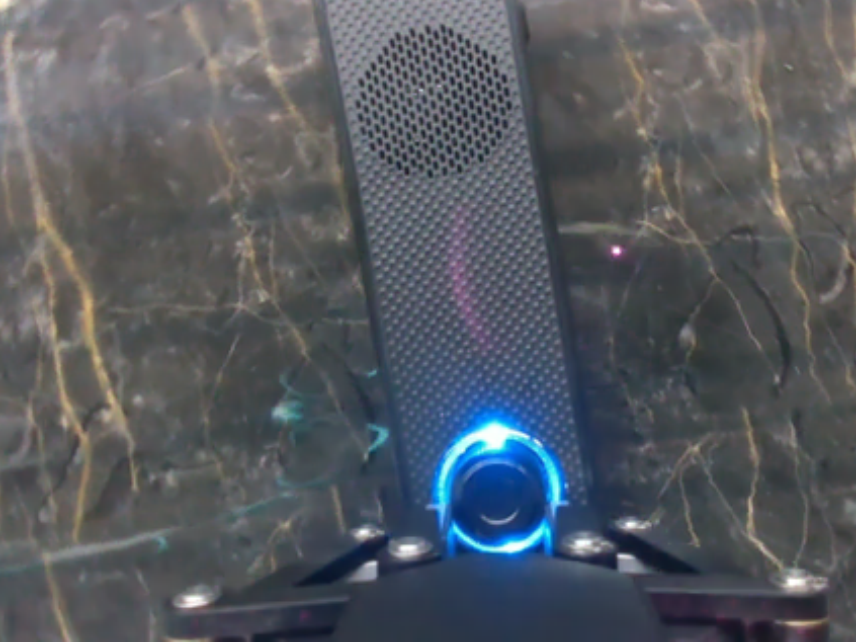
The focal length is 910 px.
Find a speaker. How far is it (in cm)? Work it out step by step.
Position in the image: (421, 27)
Edge pixels: (361, 251), (550, 219)
Size in the image = √((550 − 361)² + (251 − 219)²) = 192 px
Real size ≈ 4.9 cm
Depth = focal length × real size ÷ size in the image = 910 × 4.9 ÷ 192 = 23.2 cm
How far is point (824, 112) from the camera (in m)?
0.315
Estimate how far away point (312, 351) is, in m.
0.323
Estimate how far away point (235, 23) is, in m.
0.322
